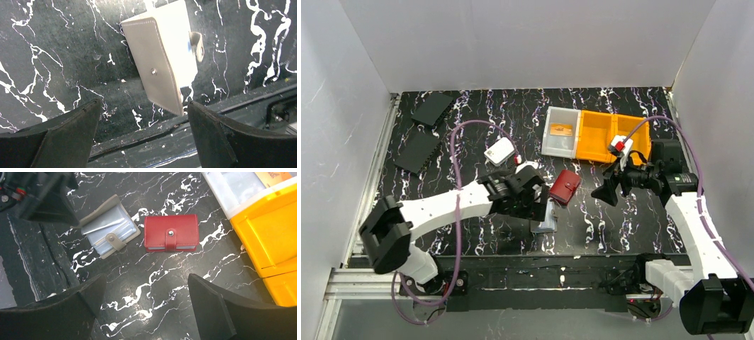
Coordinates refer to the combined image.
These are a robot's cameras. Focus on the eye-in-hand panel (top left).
(1) Does the card holder at <161, 59> appear on the left or right relative to the tool tip?
A) right B) left
Solution: A
(2) How far should I advance the hand so its fingertips are level with the card holder at <161, 59>?
A) 0.4 inches B) 0.9 inches
Solution: B
